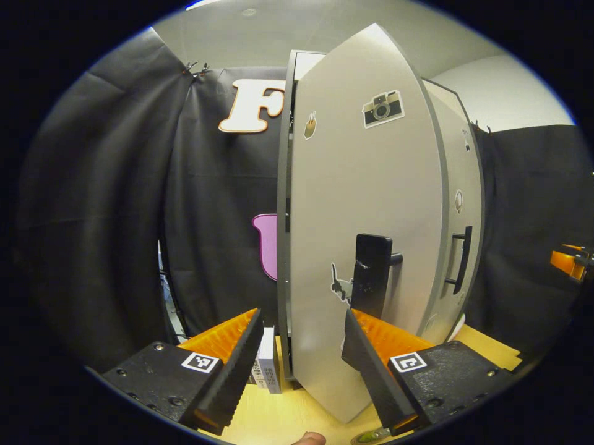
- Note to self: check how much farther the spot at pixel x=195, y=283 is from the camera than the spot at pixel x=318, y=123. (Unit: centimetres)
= 35.9
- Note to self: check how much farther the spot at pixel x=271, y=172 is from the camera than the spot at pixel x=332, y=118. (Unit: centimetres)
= 43.4
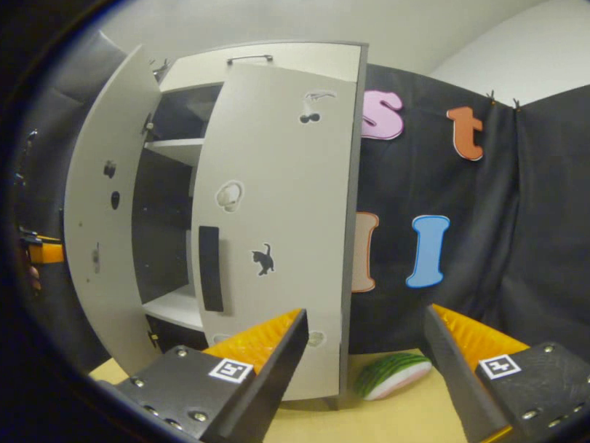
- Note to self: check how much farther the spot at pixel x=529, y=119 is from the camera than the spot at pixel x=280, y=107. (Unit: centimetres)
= 19.8
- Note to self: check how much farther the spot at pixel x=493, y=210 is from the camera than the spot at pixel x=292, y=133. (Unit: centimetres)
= 31.0
